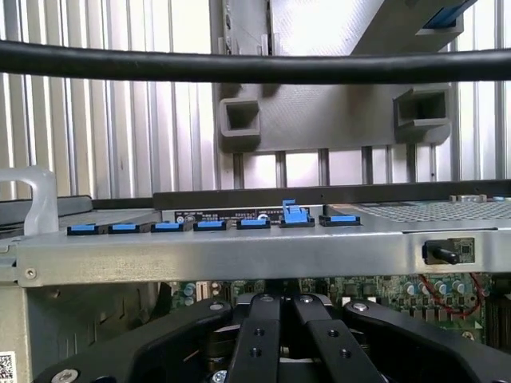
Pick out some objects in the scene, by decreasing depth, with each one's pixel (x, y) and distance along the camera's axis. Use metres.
1. green circuit board: [456, 293], 0.265 m
2. white plastic handle: [42, 217], 0.155 m
3. blue latch: [292, 213], 0.154 m
4. blue latch: [80, 227], 0.148 m
5. blue latch: [125, 227], 0.146 m
6. blue latch: [163, 225], 0.146 m
7. blue latch: [203, 224], 0.145 m
8. metal server chassis: [381, 246], 0.120 m

